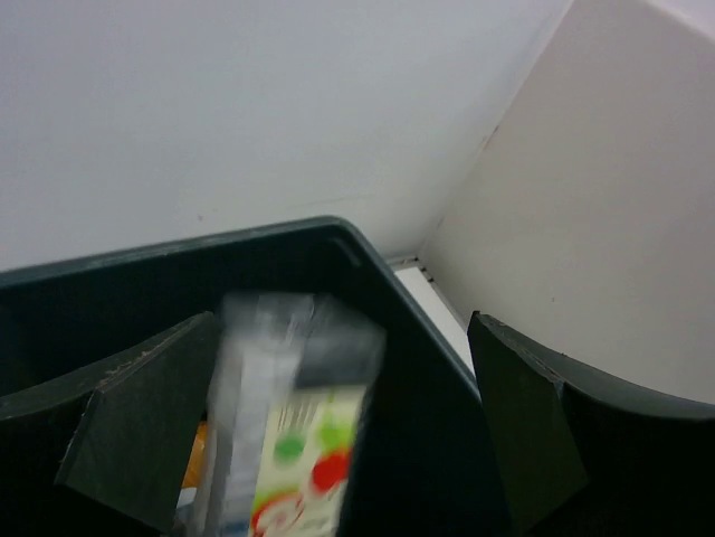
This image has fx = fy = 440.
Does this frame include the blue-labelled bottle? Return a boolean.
false
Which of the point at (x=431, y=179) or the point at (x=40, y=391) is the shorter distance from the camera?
the point at (x=40, y=391)
